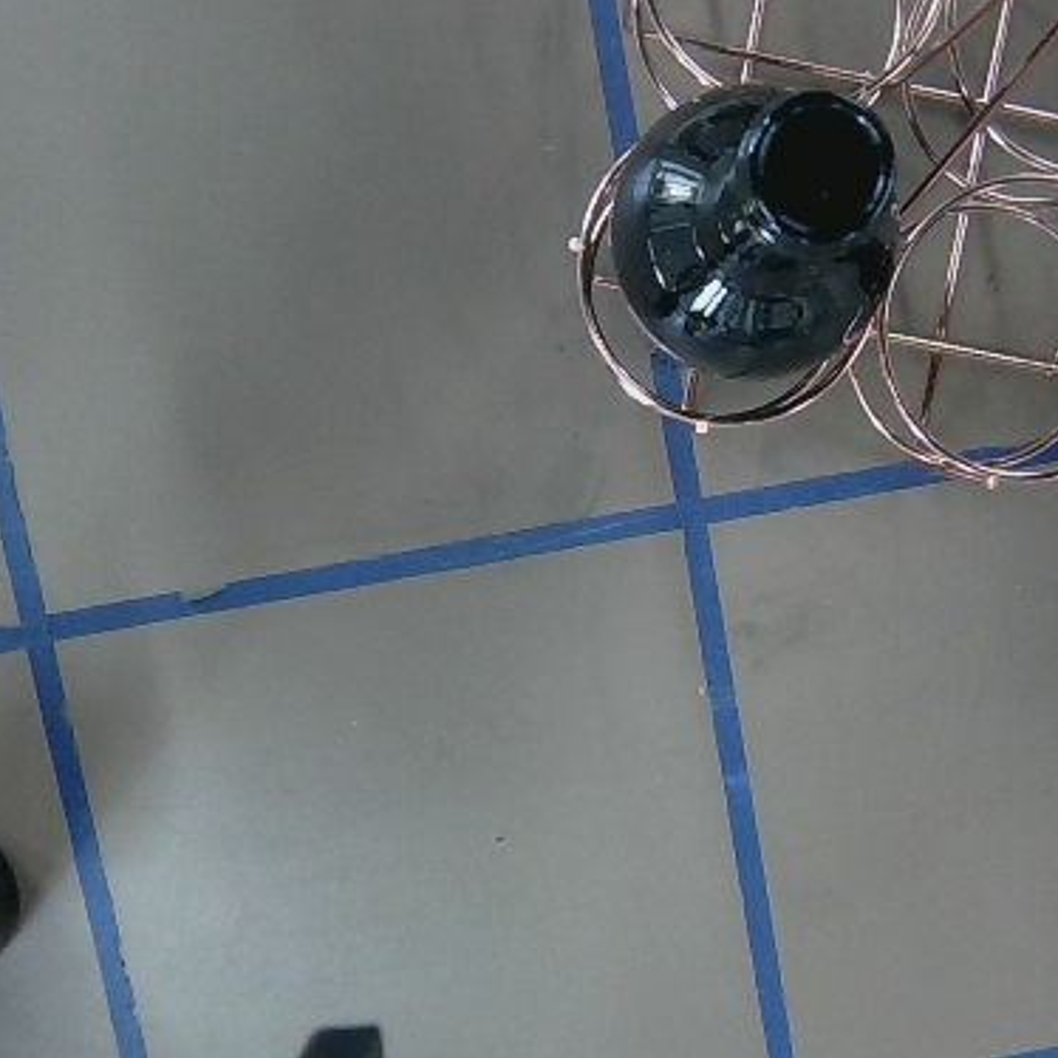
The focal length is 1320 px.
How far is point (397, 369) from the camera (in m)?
0.48
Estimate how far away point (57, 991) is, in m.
0.50
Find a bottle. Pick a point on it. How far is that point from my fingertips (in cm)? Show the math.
Where the fingertips would meet: pixel (775, 1036), depth ≈ 16.0 cm
Bottle: pixel (751, 224), depth ≈ 23.4 cm
Ahead = object depth - fingertip depth = 23.4 - 16.0 = 7.4 cm
Right of the fingertips ≈ 0.1 cm
Down from the fingertips ≈ -11.8 cm
Total distance = sqrt(ahead^2 + right^2 + down^2) = sqrt(7.4^2 + 0.1^2 + (-11.8)^2) = 13.9 cm
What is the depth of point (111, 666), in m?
0.48
